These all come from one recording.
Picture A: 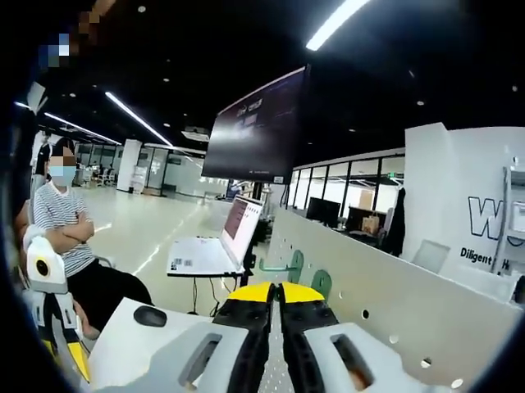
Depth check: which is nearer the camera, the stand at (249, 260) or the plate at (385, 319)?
The plate is nearer.
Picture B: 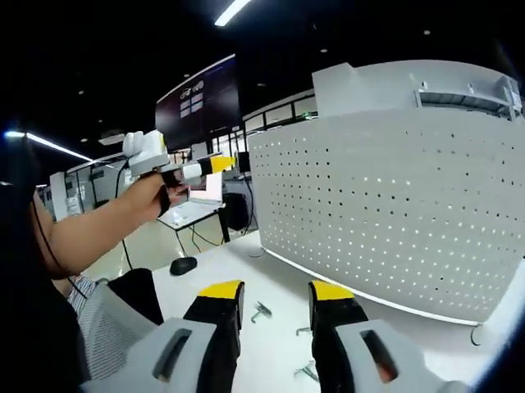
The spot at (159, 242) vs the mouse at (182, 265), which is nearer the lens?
That would be the mouse at (182, 265).
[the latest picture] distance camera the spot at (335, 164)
The depth is 30.1 centimetres.
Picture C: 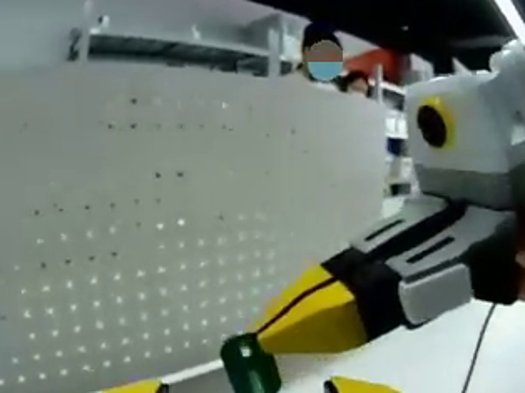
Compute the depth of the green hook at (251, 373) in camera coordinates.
It's roughly 15.0 centimetres from the lens.
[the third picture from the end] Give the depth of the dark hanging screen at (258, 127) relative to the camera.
Maybe 48.9 centimetres.
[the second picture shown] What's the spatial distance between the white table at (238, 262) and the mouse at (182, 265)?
My estimate is 18.0 centimetres.
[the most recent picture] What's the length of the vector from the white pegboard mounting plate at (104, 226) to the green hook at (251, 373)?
Somewhere around 24.1 centimetres.
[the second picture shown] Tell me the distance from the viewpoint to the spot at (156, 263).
Estimated at 183.3 centimetres.
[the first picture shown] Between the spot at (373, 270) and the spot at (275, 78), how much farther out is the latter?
Close to 39.4 centimetres.
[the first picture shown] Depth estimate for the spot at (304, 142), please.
400.5 centimetres or so.
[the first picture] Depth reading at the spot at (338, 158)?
Depth: 430.2 centimetres.
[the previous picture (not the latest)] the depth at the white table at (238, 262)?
51.5 centimetres.
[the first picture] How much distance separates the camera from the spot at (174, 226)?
Depth: 336.0 centimetres.
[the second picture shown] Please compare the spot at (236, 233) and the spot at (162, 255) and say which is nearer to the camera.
It looks like the spot at (162, 255) is nearer.
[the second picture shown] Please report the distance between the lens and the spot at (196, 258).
I'd estimate 54.1 centimetres.
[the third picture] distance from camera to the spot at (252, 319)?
Close to 45.9 centimetres.
